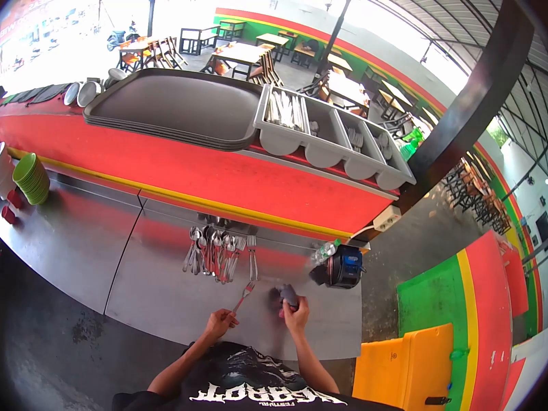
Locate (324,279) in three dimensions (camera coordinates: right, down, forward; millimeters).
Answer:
(214, 310, 826)

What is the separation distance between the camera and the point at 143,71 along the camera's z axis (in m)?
0.573

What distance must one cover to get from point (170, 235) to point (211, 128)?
498 millimetres

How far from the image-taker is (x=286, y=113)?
1.683ft

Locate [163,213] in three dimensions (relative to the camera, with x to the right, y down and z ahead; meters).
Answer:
(-0.462, 0.035, 0.790)

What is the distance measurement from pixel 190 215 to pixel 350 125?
0.696 m

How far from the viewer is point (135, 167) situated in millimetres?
625

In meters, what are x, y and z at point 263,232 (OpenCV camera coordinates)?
(-0.044, 0.109, 0.850)

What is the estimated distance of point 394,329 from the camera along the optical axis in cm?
159.4

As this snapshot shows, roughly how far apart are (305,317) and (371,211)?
43.7 centimetres

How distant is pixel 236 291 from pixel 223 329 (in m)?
0.209

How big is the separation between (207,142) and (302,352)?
0.617 metres

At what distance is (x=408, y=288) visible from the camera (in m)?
1.672

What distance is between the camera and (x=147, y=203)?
0.758m

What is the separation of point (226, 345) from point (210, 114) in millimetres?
646

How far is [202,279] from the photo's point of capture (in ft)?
2.246

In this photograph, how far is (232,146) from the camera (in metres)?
0.469

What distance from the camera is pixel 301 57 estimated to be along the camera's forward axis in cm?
589.5
